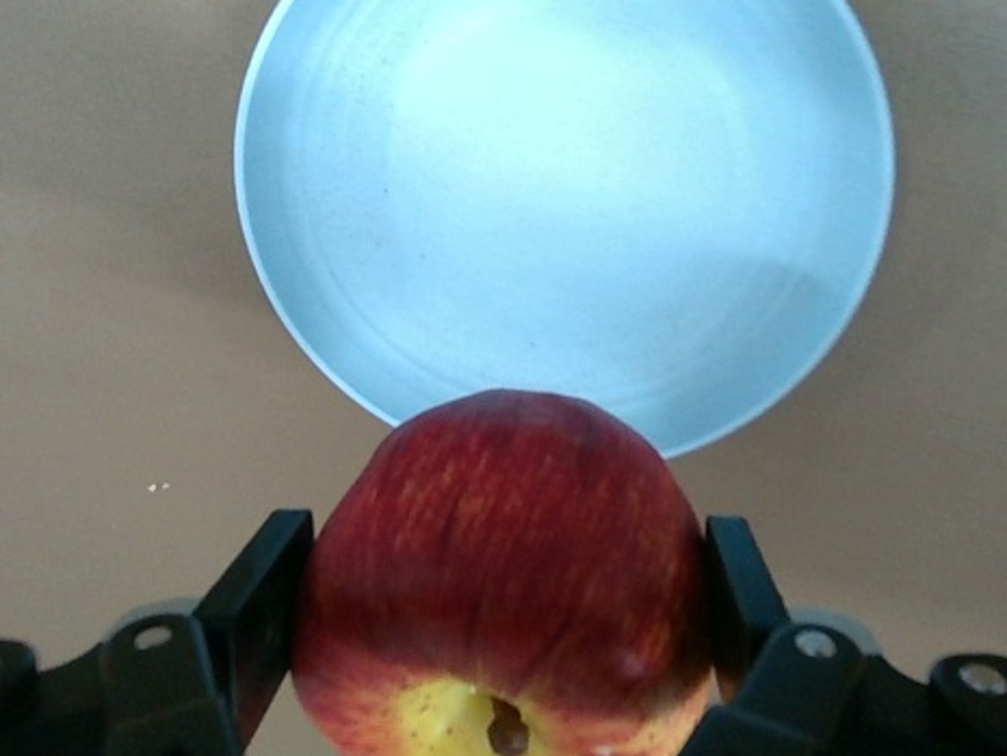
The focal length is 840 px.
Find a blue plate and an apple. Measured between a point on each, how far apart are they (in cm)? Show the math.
Blue plate: pixel (566, 120), depth ≈ 26.4 cm
Apple: pixel (503, 614), depth ≈ 12.1 cm
Difference across the image ≈ 9.6 cm
Depth difference = 26.4 - 12.1 = 14.3 cm
Total distance = sqrt(difference across the image^2 + depth difference^2) = sqrt(9.6^2 + 14.3^2) = 17.2 cm
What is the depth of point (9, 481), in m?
0.340
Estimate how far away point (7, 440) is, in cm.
33.1
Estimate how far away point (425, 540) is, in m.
0.126
